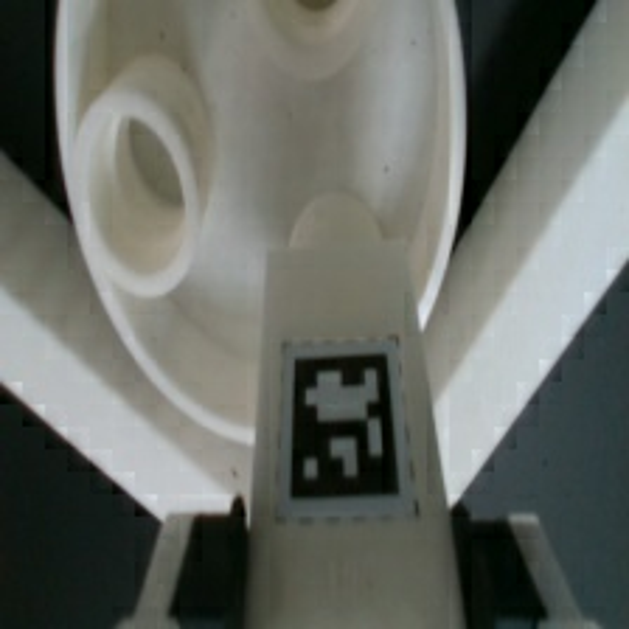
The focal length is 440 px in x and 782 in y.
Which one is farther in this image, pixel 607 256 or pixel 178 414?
pixel 178 414

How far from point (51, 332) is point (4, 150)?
1.58 inches

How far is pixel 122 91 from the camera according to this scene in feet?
0.40

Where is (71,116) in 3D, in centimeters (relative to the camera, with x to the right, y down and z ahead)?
(-6.8, -3.0, 12.3)

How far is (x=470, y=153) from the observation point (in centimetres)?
13.9

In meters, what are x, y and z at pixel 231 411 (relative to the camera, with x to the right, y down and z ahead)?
(-0.030, 0.020, 0.151)

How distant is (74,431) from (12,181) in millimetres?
52

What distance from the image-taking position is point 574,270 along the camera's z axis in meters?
0.12

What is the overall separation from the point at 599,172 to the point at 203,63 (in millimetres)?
109

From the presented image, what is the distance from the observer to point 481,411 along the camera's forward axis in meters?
0.13

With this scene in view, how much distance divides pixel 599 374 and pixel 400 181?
0.09 m

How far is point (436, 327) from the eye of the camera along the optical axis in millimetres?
142

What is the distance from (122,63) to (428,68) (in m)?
0.09

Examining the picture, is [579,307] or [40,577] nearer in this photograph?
[579,307]

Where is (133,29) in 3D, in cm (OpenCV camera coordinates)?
(-5.4, -4.5, 12.9)

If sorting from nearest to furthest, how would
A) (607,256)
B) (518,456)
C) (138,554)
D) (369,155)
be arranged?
(607,256) < (369,155) < (518,456) < (138,554)

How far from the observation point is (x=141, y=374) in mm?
151

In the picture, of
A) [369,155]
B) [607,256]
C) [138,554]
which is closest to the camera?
[607,256]

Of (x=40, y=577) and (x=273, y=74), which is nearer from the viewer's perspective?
(x=273, y=74)

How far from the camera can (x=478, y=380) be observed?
131 mm

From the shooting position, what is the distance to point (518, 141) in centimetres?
13.5

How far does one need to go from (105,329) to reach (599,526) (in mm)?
197

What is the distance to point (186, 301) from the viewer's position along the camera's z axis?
6.13 inches
